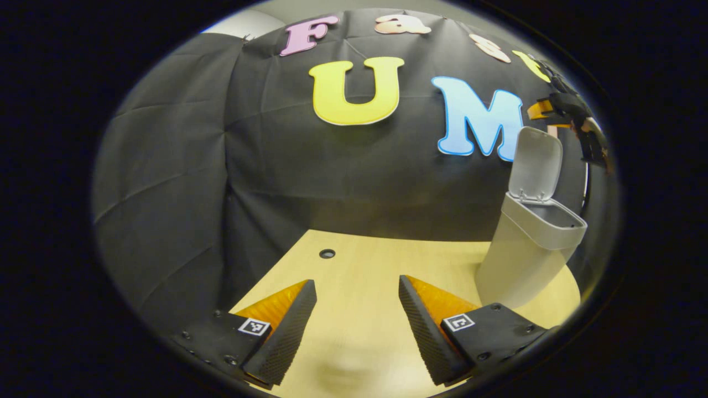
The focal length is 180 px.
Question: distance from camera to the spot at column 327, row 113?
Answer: 532 millimetres

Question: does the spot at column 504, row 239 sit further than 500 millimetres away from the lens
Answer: No

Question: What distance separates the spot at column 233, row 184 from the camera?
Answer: 742 millimetres

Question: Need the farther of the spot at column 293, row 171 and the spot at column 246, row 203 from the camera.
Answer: The spot at column 246, row 203

